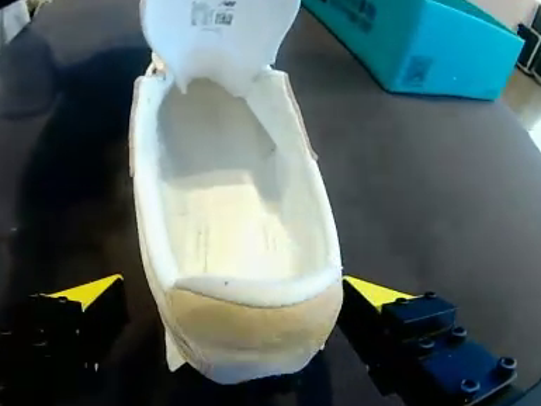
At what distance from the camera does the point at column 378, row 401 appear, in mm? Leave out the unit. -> 155
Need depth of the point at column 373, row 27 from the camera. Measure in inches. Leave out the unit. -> 13.6
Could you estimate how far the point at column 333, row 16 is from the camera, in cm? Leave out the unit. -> 43.3
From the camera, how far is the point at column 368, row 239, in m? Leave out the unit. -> 0.224
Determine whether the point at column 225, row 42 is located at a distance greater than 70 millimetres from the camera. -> Yes.
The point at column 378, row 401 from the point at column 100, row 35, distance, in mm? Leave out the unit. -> 581
